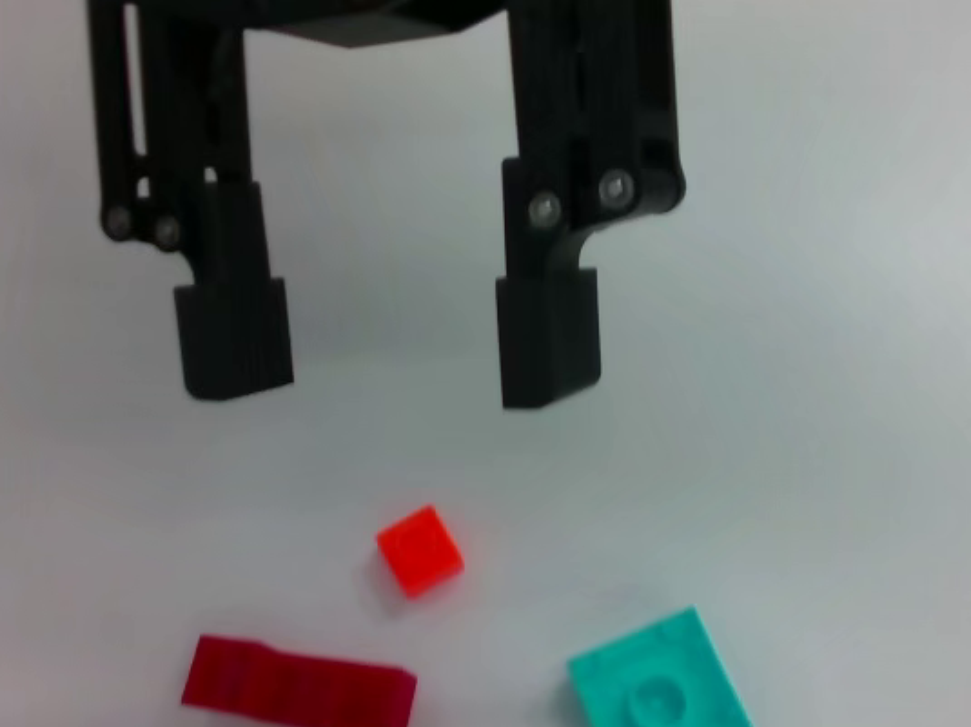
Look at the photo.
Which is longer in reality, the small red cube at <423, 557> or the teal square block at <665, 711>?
The teal square block.
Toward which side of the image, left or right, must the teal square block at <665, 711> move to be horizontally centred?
Left.
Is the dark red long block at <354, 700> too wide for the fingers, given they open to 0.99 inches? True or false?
False.
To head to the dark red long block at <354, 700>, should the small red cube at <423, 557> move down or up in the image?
Down.
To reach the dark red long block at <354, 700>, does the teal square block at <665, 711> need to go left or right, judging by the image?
Left.
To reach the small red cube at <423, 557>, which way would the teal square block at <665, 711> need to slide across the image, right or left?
Left.
